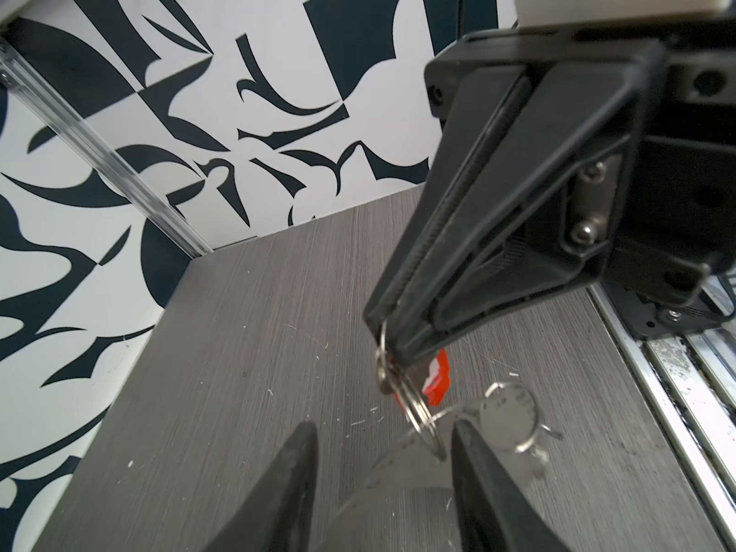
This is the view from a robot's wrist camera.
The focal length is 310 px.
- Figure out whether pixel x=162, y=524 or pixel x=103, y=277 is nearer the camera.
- Pixel x=162, y=524 is closer to the camera.
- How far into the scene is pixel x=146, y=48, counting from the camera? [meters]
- Close to 0.493 meters.
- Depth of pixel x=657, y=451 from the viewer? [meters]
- It's roughly 0.235 meters from the lens.
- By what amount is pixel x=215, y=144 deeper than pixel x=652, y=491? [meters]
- Close to 0.376 meters.
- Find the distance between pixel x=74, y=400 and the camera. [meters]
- Close to 0.499 meters.
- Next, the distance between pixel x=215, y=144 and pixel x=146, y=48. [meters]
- That's roughly 0.158 meters.
